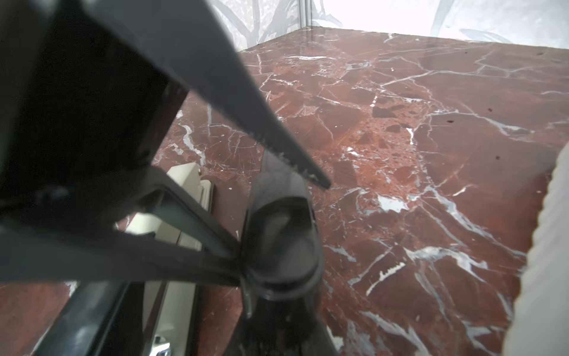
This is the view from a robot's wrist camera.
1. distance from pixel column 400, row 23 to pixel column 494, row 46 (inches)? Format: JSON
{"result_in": 8.0}
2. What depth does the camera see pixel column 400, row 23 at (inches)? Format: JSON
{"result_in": 17.7}
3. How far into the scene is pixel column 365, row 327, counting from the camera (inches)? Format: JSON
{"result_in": 4.3}
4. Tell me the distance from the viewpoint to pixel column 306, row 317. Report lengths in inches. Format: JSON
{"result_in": 2.4}
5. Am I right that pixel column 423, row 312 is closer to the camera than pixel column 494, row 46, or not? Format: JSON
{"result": true}
